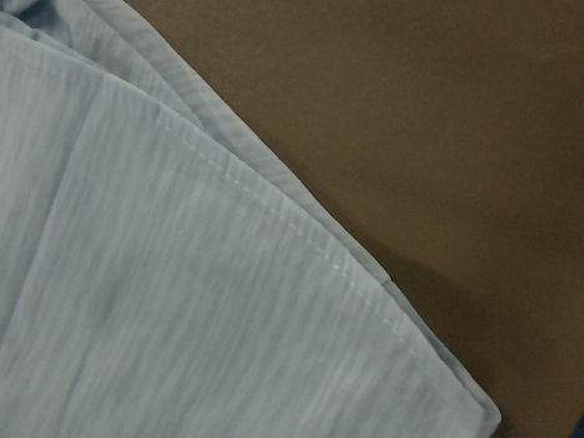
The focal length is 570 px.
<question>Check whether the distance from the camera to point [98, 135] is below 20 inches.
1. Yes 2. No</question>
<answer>1</answer>
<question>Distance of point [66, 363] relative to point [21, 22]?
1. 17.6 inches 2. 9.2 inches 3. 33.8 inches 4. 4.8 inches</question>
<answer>4</answer>
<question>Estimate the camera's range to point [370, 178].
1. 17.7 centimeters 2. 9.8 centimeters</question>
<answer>1</answer>
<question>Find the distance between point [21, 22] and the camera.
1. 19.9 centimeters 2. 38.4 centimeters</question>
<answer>1</answer>
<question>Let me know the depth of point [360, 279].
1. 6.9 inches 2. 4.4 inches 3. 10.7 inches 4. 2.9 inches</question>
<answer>1</answer>
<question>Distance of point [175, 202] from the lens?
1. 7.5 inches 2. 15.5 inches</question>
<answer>1</answer>
